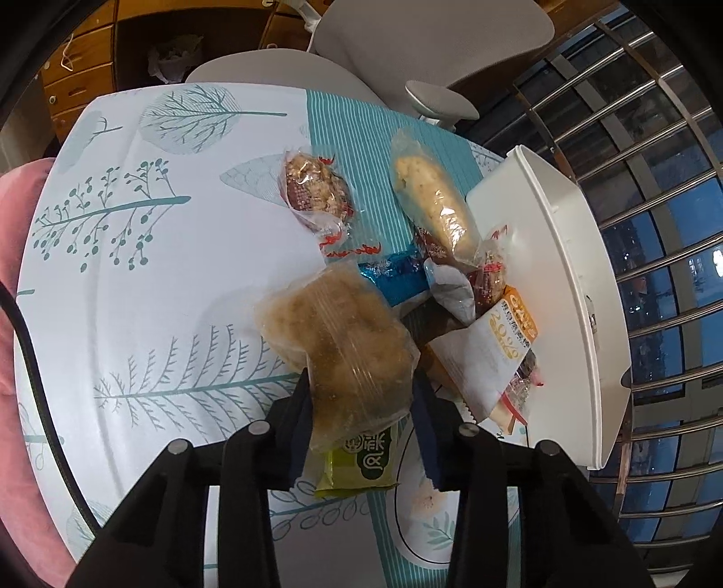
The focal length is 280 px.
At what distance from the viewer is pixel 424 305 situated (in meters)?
0.199

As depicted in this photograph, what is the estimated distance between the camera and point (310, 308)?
0.127m

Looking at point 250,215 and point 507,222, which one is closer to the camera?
point 250,215

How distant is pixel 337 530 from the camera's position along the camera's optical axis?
0.435ft

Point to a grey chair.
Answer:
[406,40]

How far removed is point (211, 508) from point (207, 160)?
22.0 centimetres

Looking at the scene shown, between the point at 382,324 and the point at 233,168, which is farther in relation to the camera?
the point at 233,168

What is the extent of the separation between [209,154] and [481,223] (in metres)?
0.249

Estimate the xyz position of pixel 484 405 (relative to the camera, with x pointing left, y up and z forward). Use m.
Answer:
(-0.068, -0.054, 0.135)

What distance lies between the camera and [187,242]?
0.454 ft

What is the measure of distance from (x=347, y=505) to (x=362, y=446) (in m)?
0.048

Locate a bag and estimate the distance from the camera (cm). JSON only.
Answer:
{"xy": [433, 199], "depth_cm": 16.9}

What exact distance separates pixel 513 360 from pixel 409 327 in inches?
2.97

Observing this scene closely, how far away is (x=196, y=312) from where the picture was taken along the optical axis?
0.133 metres

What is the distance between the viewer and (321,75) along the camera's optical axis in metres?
0.510

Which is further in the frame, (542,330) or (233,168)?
(542,330)

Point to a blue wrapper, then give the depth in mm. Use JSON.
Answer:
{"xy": [398, 276], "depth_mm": 173}

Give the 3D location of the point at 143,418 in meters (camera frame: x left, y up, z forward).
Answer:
(0.113, -0.058, 0.105)

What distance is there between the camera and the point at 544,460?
0.060 m

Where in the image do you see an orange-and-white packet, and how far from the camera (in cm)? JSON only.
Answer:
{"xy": [497, 343], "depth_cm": 15.5}

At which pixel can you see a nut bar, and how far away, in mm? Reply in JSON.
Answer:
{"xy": [316, 190], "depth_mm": 152}

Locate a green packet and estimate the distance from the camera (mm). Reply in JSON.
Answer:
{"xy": [361, 461], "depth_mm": 134}

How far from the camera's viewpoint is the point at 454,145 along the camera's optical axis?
0.988 ft
